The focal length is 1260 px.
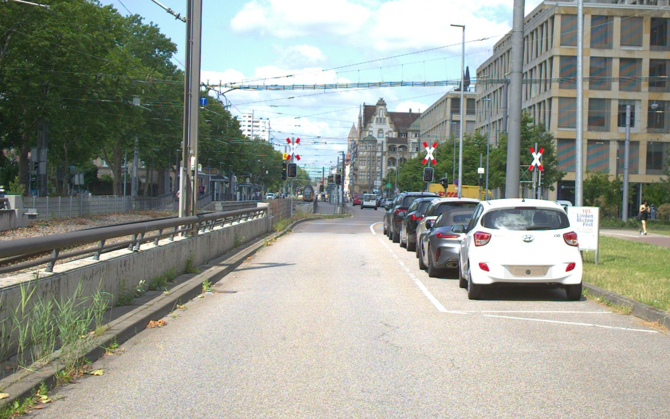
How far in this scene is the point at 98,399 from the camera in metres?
9.42

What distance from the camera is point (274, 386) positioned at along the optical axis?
33.6ft

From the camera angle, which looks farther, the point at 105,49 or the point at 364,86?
the point at 105,49

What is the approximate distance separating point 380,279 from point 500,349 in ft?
35.3

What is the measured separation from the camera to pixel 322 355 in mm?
12291

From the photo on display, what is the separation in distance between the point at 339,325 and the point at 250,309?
7.36ft

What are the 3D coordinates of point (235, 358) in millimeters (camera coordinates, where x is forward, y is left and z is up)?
(11921, 932, -1396)

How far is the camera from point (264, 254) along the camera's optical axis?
3175 centimetres

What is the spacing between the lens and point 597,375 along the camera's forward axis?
11104 mm

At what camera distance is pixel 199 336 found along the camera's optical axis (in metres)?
13.8

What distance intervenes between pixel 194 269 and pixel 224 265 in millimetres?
2890

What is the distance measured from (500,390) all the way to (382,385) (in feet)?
3.13

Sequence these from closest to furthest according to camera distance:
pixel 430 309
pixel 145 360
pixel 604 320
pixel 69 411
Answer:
pixel 69 411, pixel 145 360, pixel 604 320, pixel 430 309

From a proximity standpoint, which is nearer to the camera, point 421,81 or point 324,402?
point 324,402

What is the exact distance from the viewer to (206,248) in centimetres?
2374

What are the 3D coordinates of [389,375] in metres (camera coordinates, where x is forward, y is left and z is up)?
(10.95, -0.48, -1.43)

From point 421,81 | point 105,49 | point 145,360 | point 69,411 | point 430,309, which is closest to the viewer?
point 69,411

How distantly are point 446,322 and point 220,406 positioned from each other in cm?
670

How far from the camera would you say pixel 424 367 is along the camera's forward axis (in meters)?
11.5

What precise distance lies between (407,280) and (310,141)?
46.4m

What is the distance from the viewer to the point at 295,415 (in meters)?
8.92

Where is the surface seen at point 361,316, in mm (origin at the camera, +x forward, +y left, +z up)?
(16318, -334, -1371)

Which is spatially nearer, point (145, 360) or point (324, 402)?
point (324, 402)
